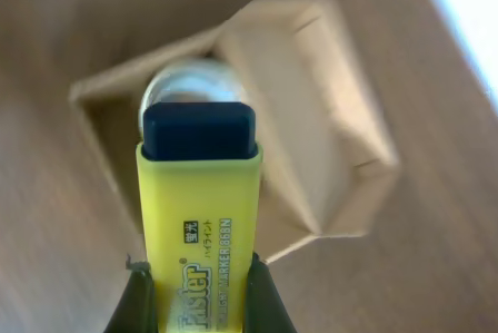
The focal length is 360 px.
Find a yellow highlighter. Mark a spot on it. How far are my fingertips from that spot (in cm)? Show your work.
Where the fingertips would meet: at (201, 280), depth ≈ 9.5 cm
Yellow highlighter: at (199, 153), depth ≈ 7.4 cm
Ahead = object depth - fingertip depth = 7.4 - 9.5 = -2.1 cm
Right of the fingertips ≈ 0.0 cm
Down from the fingertips ≈ -3.4 cm
Straight-line distance = sqrt(ahead^2 + right^2 + down^2) = sqrt((-2.1)^2 + 0.0^2 + (-3.4)^2) = 4.0 cm
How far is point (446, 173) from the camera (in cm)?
42.5
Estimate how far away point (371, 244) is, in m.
0.411
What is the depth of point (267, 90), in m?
0.306
